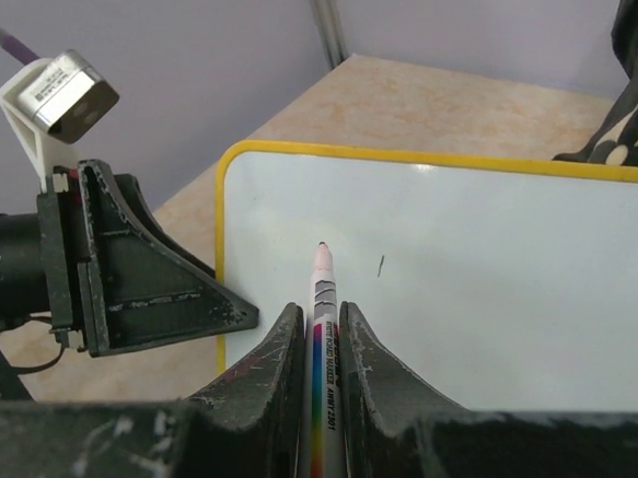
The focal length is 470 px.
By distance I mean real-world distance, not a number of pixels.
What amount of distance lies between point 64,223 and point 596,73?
0.637 meters

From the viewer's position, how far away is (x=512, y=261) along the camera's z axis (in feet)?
0.686

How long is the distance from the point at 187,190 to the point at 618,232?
59.8 centimetres

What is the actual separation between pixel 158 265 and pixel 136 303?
0.074 feet

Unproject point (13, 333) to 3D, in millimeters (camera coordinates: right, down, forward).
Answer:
(-368, 114, 580)

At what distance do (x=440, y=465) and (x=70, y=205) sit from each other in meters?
0.253

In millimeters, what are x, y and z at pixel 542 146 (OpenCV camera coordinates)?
(273, -113, 566)

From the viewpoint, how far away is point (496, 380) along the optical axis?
0.222 m

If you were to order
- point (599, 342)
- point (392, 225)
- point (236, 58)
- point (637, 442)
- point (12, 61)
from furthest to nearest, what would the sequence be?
point (236, 58) → point (12, 61) → point (392, 225) → point (599, 342) → point (637, 442)

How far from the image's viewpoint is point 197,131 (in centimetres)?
74.7

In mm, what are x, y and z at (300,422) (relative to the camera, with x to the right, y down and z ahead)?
(-4, 41, 104)

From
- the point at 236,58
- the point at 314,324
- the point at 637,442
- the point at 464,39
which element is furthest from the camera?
the point at 236,58

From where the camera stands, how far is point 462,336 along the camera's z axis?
0.227 m

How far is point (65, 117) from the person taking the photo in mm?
243

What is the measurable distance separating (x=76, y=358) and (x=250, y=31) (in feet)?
1.755

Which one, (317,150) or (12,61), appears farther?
(12,61)

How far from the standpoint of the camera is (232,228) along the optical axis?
11.00 inches

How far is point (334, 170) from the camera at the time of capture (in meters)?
0.247

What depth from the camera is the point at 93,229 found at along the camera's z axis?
0.793 feet

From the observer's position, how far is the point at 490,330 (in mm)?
220

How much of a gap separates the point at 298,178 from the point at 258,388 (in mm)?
187

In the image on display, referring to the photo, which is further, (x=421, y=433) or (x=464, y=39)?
(x=464, y=39)

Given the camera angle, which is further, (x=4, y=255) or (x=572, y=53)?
(x=572, y=53)
